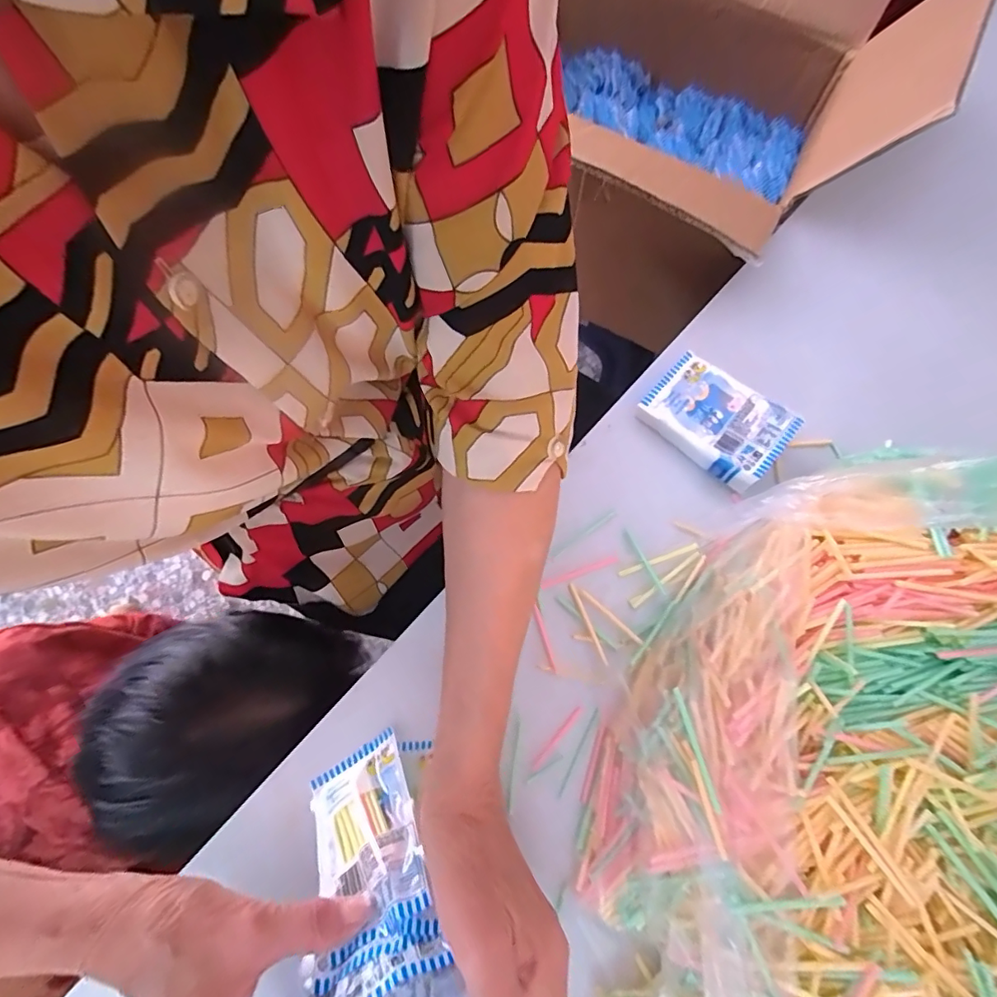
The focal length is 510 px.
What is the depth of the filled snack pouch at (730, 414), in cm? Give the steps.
Endpoints: (660, 378), (775, 461)
Physical size ≈ 11.1 cm
Apparent size = √((775 - 660)² + (461 - 378)²) = 142 px
Depth = focal length · physical size / apparent size = 510 · 11.1 / 142 = 39.9 cm
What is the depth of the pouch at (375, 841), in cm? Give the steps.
Endpoints: (356, 750), (380, 927)
Physical size ≈ 10.4 cm
Apparent size = √((380 - 356)² + (927 - 750)²) = 179 px
Depth = focal length · physical size / apparent size = 510 · 10.4 / 179 = 29.6 cm
